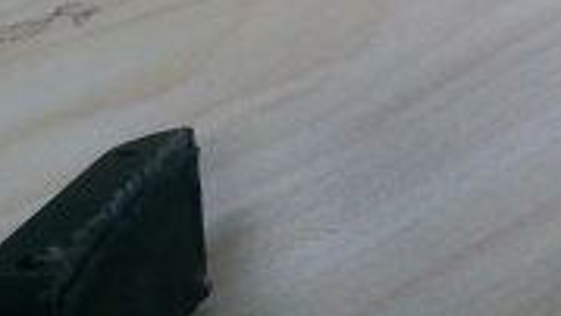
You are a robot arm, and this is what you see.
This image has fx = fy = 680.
Operator: From the camera, how far is the spot at column 496, row 298? Roughly is fine.
Robot: Approximately 105 millimeters
Operator: how far away is the spot at column 92, row 1 from the camera in this shot
Roughly is fine.
Robot: Approximately 142 millimeters
Operator: What depth does the camera see the spot at column 211, row 95 at? Roughly is fine.
Robot: Approximately 129 millimeters
Operator: the depth at the spot at column 493, row 26? Roughly is fine.
Robot: Approximately 124 millimeters
Operator: Say the depth of the spot at column 324, row 73. Roughly is fine.
Robot: Approximately 126 millimeters
Operator: Please tell me the depth of the spot at column 512, row 1 as seen from the camera. Roughly is fine.
Robot: Approximately 126 millimeters
Operator: Find the depth of the spot at column 318, row 101. Roughly is fine.
Robot: Approximately 124 millimeters
